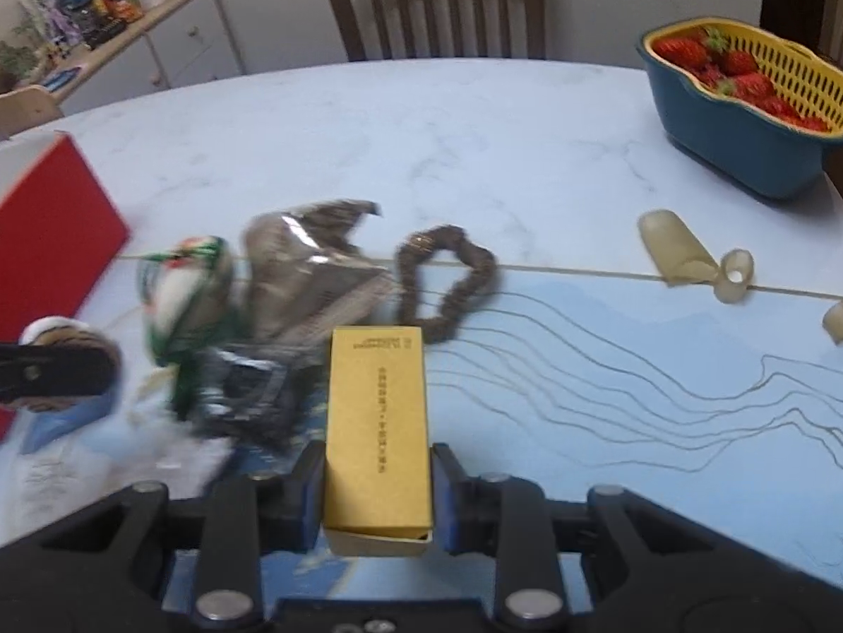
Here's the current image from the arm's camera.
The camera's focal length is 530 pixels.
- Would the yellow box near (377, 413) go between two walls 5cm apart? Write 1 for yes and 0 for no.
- 1
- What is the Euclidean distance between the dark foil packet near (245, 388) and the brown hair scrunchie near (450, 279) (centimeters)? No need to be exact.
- 13cm
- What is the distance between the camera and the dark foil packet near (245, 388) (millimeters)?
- 245mm
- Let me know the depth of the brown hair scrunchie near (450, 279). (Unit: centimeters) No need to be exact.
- 30cm
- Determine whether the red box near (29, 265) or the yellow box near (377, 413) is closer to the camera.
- The yellow box
